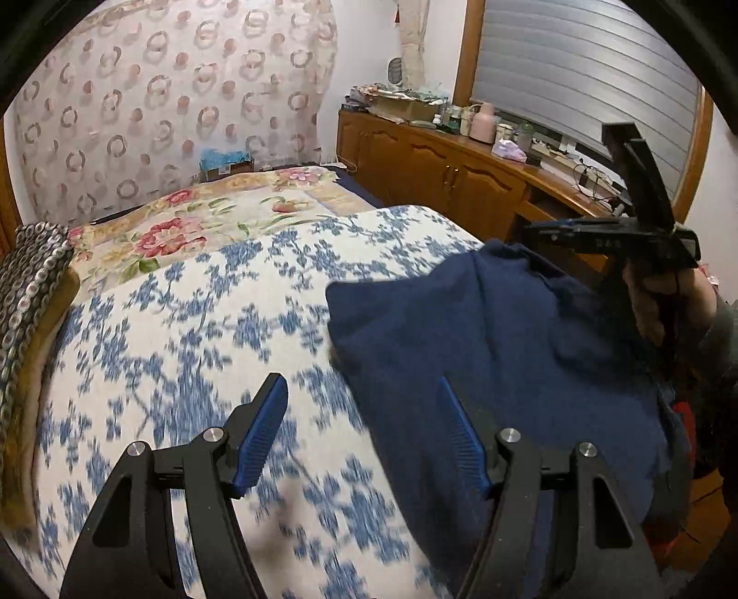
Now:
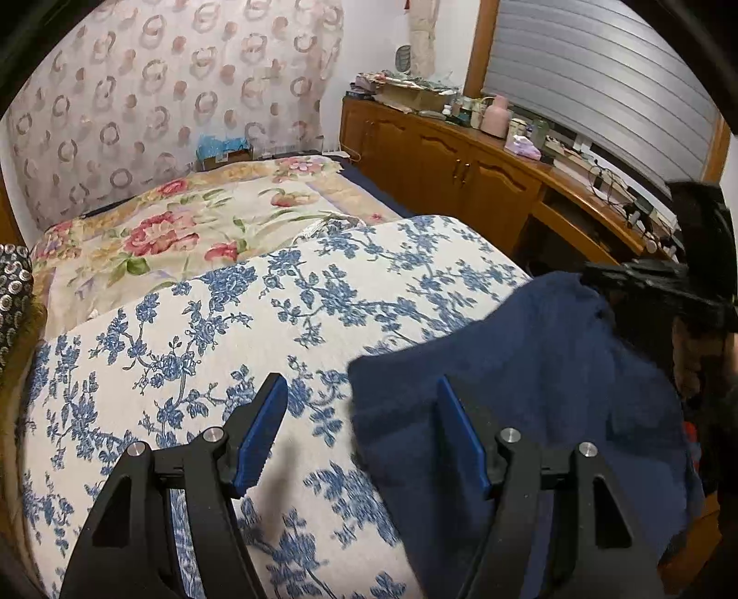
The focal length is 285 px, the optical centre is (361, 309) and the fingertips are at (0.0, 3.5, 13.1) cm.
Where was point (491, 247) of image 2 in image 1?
[457, 228]
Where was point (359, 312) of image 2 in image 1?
[341, 270]
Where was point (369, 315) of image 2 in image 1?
[349, 271]
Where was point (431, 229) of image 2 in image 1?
[405, 215]
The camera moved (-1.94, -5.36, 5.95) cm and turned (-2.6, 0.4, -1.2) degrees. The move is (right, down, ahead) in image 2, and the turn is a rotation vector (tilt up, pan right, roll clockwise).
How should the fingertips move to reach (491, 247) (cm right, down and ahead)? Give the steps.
Match in image 1: (457, 228)
Lens distortion: too large to triangulate
Depth by eye ≈ 30.6 cm
Right of the camera ≈ 15.3 cm
Down from the camera ≈ -7.3 cm
Offset = (right, down, depth) − fingertips = (15.3, -7.3, 30.6) − (0.0, 3.5, 13.1) = (15.3, -10.8, 17.5) cm
Between the fingers? no
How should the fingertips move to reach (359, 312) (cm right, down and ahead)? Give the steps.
Match in image 1: (341, 270)
Lens distortion: small
With the camera's turn undone = (341, 270) rotated by (2.6, -0.4, 1.2) degrees = (340, 256)
Shift in y = 256 − 312 = -56 px
Pixels from centre = 256 − 309 = -53 px
Depth = (focal length × move down − pixels from centre × move ahead) / shift = (285 × (-5.36) − (-53) × 5.95) / (-56) = (-1527.6 − (-315.35)) / (-56) = -1212.25 / (-56) = 21.6 cm
Right of the camera = (x − centre x) × depth / focal length = (359 − 361) × 21.6 / 285 = -0.2 cm
Down from the camera = (y − centre y) × depth / focal length = (312 − 309) × 21.6 / 285 = 0.2 cm
Offset = (right, down, depth) − fingertips = (-0.2, 0.2, 21.6) − (0.0, 3.5, 13.1) = (-0.2, -3.3, 8.5) cm
Between the fingers? no
